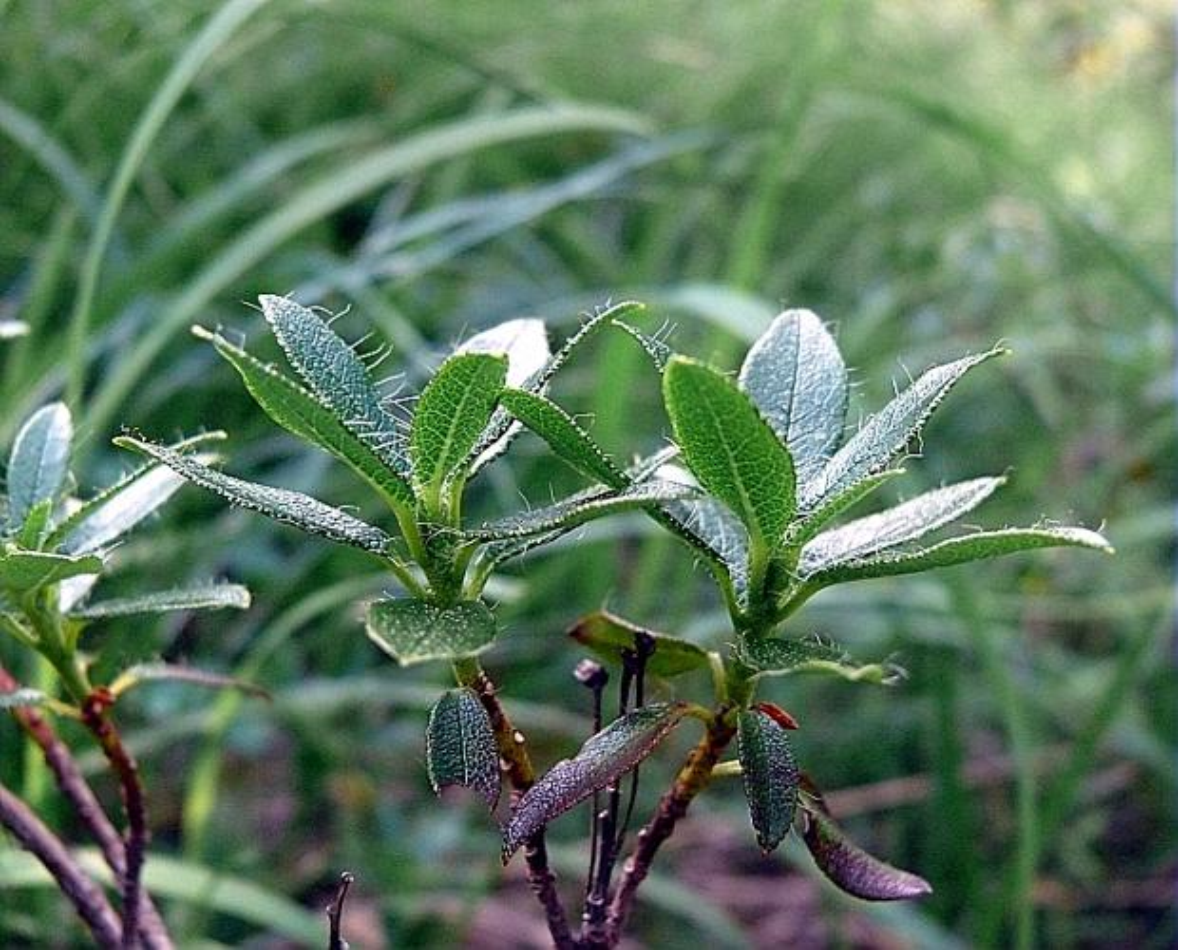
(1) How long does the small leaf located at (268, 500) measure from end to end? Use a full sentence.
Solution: The longest side of the small leaf located at (268, 500) is approximately 21 mm.
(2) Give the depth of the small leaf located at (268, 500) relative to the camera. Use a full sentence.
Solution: The small leaf located at (268, 500) sits 162 mm from the camera.
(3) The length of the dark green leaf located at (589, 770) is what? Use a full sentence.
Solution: Based on the photo, the length of the dark green leaf located at (589, 770) is estimated at 17 mm.
